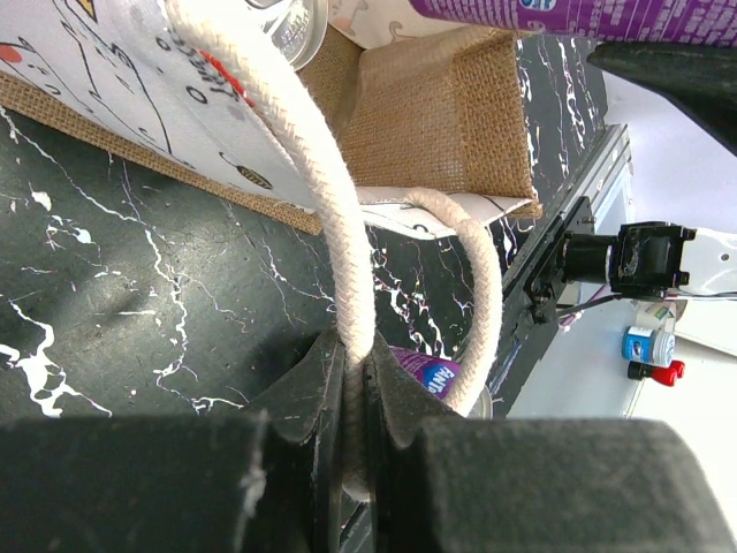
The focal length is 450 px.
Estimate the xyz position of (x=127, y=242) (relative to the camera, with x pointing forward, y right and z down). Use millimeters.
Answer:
(222, -115, -18)

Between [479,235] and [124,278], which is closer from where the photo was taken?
[479,235]

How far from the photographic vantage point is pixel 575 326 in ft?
2.153

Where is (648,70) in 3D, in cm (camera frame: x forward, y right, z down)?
(12.3, 8.0, -5.8)

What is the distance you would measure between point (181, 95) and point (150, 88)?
1.6 centimetres

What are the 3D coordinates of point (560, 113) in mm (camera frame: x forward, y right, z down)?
(554, 247, -205)

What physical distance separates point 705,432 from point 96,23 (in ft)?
3.734

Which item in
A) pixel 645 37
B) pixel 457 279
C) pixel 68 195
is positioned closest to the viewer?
pixel 645 37

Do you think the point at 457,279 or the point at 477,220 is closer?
the point at 477,220

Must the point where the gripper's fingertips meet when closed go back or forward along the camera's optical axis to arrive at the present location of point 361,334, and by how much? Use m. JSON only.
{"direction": "back", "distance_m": 0.034}

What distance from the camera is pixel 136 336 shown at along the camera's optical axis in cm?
22.9

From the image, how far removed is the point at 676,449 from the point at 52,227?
0.768 ft

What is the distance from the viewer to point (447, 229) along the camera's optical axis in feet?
0.527

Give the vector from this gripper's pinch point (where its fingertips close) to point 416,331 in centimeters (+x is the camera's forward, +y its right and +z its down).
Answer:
(24.3, 5.0, 2.6)

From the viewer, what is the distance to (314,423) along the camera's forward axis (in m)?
0.073

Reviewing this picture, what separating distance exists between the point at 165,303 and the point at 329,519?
200 millimetres

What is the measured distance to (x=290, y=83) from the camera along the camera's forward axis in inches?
3.35

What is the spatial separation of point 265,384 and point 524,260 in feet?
1.161

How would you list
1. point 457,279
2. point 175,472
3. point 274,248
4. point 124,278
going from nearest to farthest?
point 175,472 < point 124,278 < point 274,248 < point 457,279

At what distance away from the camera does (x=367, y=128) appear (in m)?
0.247

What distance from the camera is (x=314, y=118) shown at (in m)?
0.090

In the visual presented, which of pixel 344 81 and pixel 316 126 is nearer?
pixel 316 126

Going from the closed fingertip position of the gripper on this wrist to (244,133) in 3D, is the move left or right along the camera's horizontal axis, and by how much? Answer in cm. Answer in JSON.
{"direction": "left", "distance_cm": 2.6}

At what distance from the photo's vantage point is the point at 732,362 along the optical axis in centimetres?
93.0

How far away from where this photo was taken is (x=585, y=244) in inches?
21.77

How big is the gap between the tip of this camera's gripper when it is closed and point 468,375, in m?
0.040

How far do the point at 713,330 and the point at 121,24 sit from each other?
1.182m
